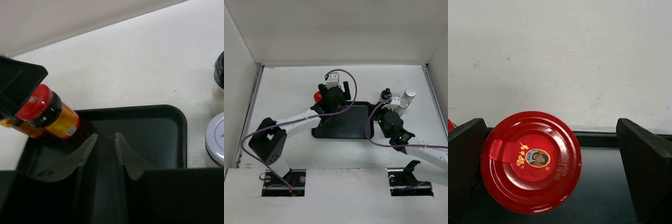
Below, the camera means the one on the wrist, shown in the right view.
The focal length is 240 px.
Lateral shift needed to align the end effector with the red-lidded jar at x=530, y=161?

Roughly 1.3 centimetres to the left for the red-lidded jar at x=530, y=161.

